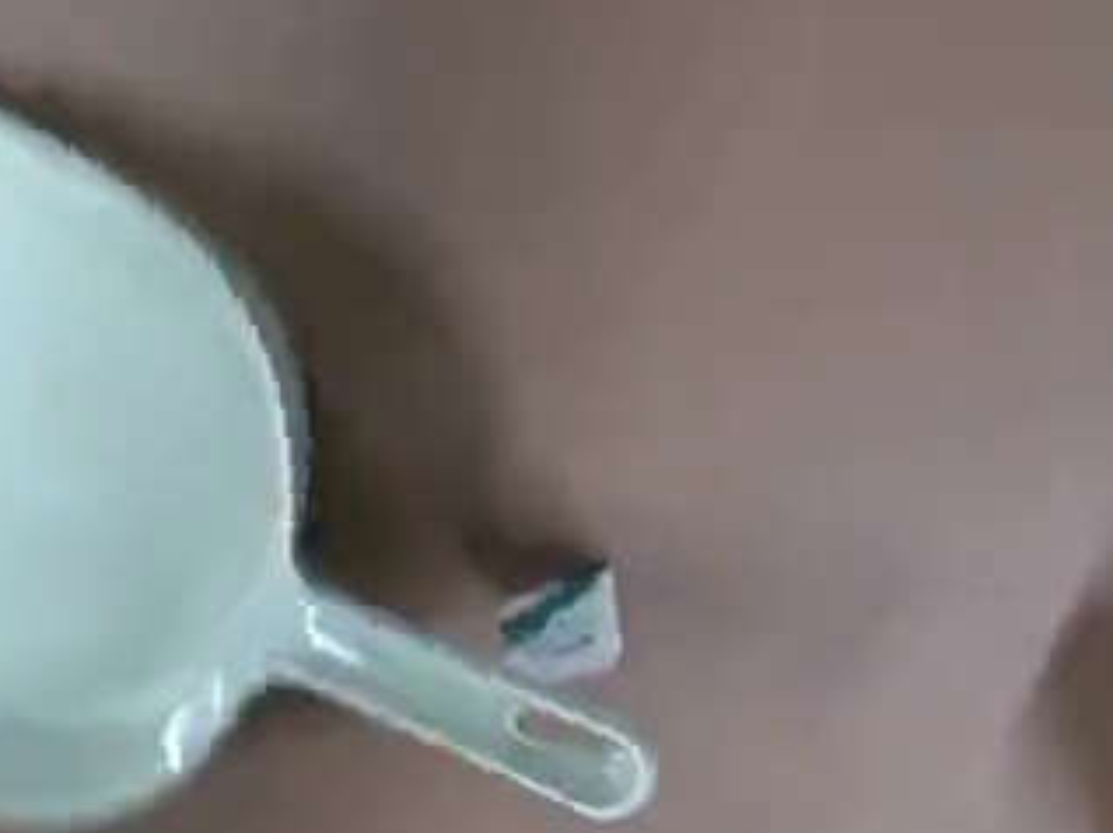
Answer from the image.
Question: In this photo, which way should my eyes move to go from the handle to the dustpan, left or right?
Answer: left

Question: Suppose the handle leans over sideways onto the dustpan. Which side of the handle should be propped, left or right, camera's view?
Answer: left

